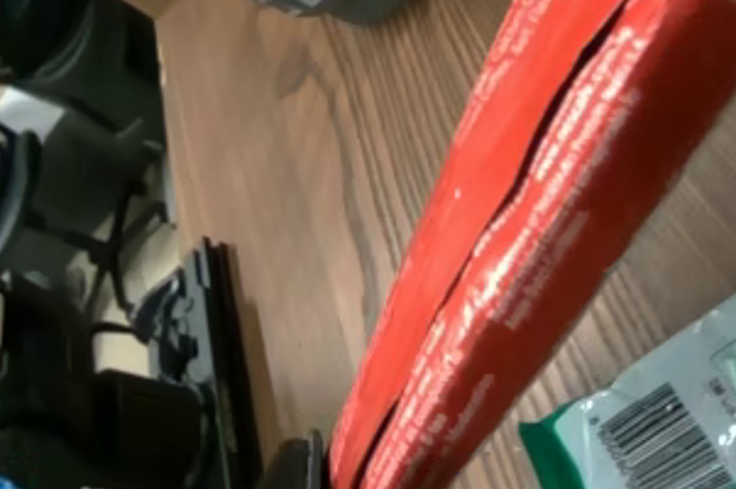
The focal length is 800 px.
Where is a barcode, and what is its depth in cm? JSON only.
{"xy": [663, 455], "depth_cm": 25.1}
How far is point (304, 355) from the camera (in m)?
0.443
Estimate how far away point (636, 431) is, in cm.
26.0
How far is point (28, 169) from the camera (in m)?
2.348
